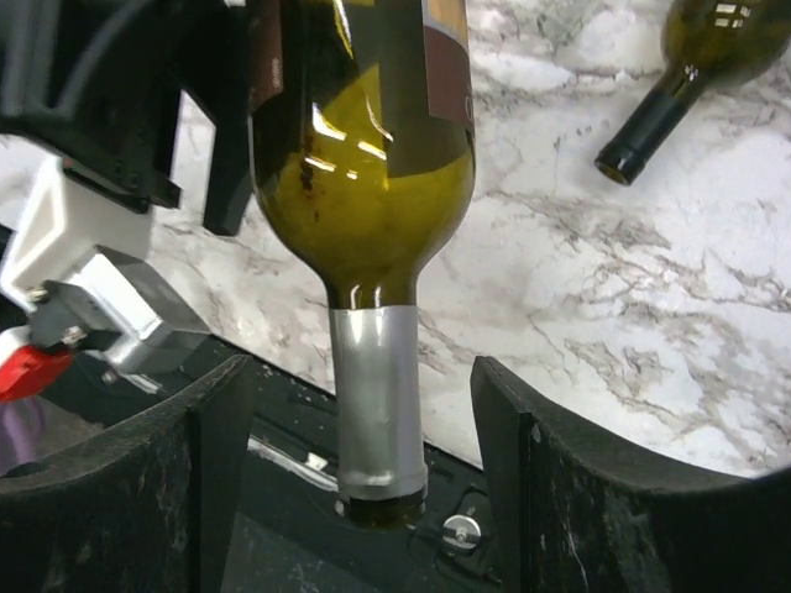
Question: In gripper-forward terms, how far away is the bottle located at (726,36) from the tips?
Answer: 24.1 cm

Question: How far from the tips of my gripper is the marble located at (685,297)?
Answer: 31.8 cm

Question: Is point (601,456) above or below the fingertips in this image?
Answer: below

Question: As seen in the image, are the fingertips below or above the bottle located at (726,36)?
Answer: below

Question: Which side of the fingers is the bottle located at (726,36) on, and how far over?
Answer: right 20.8 cm

